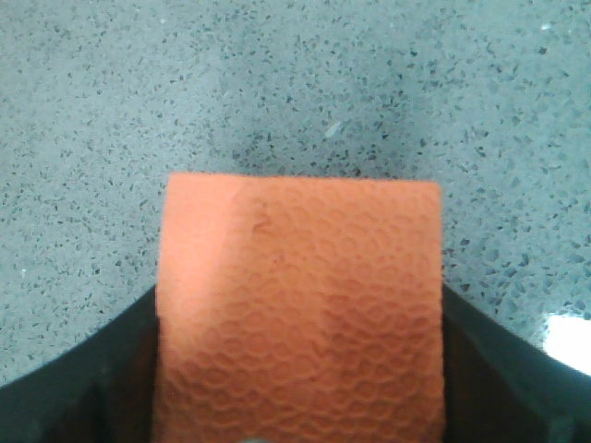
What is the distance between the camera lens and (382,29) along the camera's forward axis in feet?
0.552

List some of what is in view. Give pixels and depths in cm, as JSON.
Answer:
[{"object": "cube", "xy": [301, 305], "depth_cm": 8.8}]

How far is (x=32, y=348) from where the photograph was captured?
0.587ft

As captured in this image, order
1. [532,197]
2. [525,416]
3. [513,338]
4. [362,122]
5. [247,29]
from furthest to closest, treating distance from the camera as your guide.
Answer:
1. [247,29]
2. [362,122]
3. [532,197]
4. [513,338]
5. [525,416]

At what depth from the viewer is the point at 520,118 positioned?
148 mm

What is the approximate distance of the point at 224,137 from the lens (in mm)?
177

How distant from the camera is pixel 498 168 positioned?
5.78 inches

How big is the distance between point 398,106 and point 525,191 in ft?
0.164

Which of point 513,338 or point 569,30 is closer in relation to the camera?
point 513,338

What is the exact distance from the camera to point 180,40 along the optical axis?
0.632 feet

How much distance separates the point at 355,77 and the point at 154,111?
0.084 m

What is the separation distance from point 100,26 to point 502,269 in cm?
19.3

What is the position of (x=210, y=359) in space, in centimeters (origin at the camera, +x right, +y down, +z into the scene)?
(-1.6, 2.9, 8.6)

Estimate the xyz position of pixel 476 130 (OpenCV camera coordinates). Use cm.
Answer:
(5.9, -2.4, 15.1)

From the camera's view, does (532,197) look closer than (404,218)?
No

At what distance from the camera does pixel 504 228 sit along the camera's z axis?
5.62 inches

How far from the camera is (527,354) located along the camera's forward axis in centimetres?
7.5
